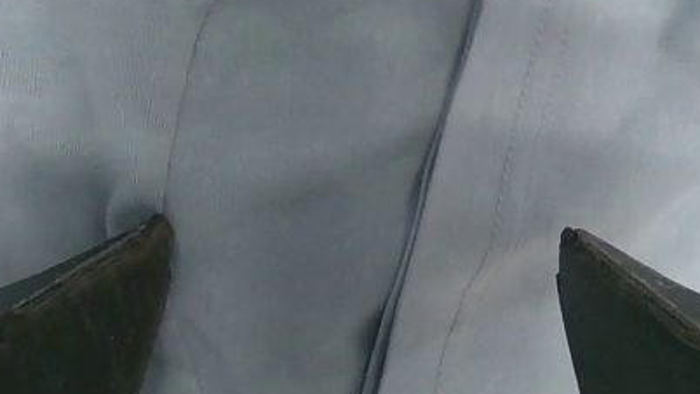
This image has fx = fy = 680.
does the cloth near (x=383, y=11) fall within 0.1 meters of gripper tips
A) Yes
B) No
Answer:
A
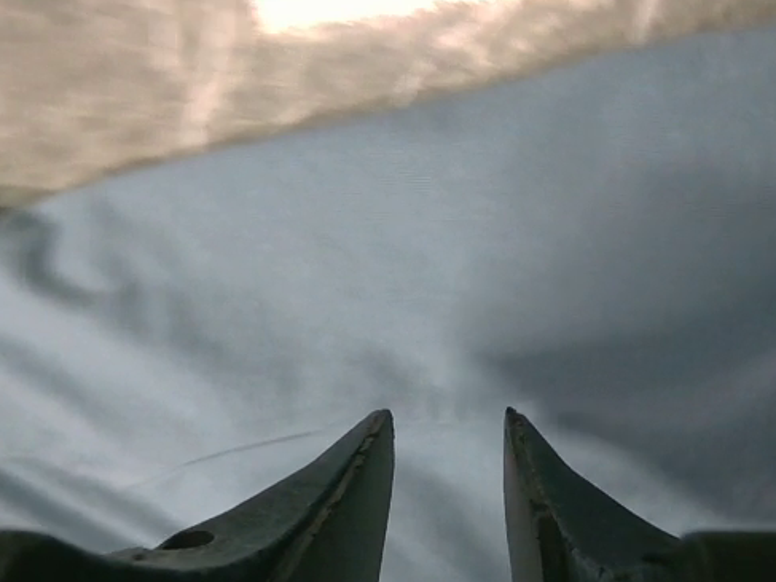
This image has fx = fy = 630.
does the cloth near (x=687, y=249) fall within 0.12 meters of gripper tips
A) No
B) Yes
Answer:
B
